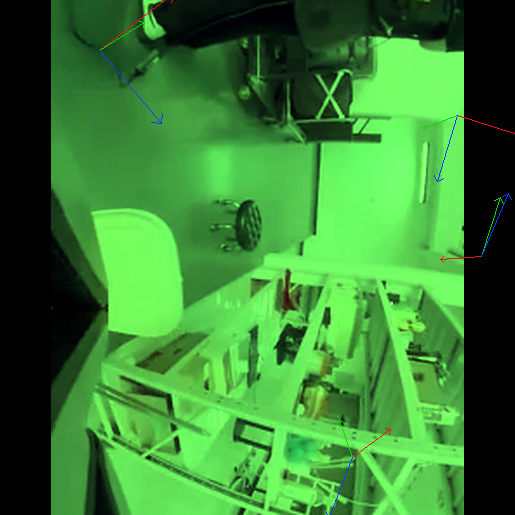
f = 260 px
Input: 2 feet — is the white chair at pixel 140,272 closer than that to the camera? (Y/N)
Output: Y
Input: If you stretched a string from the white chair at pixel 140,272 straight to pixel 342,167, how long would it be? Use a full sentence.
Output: From the white chair at pixel 140,272 to pixel 342,167 it is 18.7 feet.
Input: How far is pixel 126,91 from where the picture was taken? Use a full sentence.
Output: Pixel 126,91 sits 3.0 feet from the camera.
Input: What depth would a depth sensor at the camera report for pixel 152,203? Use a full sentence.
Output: From where the picture was taken, pixel 152,203 is about 3.7 feet away.
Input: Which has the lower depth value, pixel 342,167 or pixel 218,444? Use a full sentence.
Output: Between pixel 342,167 and pixel 218,444, the one more in the foreground is pixel 218,444.
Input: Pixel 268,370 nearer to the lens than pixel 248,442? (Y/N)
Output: N
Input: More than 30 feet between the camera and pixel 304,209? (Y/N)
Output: N
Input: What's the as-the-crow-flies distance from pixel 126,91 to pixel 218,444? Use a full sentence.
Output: Measured in 3D, the distance from pixel 126,91 to pixel 218,444 is 11.2 feet.
